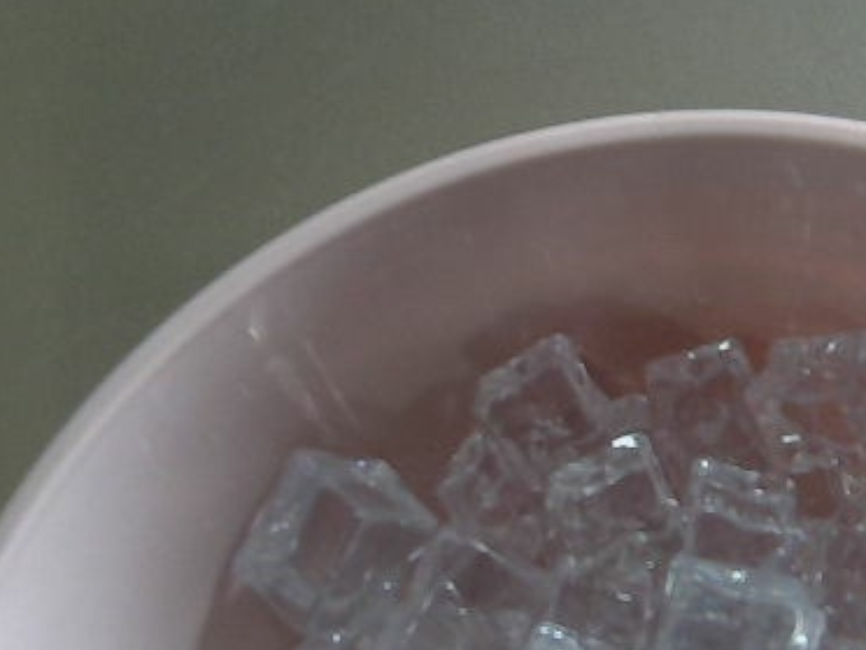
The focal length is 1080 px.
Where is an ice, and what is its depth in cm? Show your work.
Location: (341, 530)
Edges: (288, 621), (381, 462)
Apparent size = √((381 - 288)² + (621 - 462)²) = 184 px
True size ≈ 3.1 cm
Depth = focal length × true size / apparent size = 1080 × 3.1 / 184 = 18.2 cm
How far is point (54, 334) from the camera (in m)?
0.235
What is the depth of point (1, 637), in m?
0.135
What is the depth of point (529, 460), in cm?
18.9
